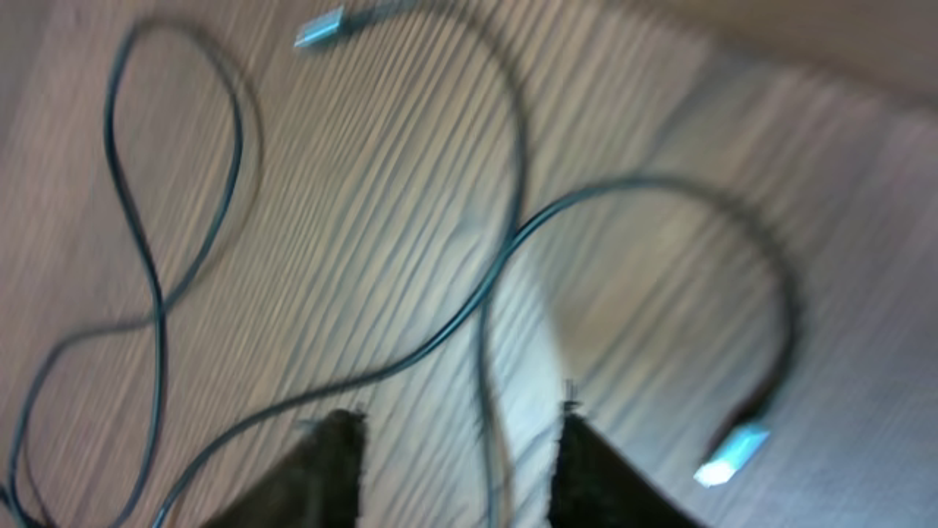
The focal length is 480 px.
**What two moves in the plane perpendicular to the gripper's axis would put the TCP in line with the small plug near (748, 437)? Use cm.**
11.2 right, then 7.0 down

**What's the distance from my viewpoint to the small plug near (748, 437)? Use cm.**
18.8

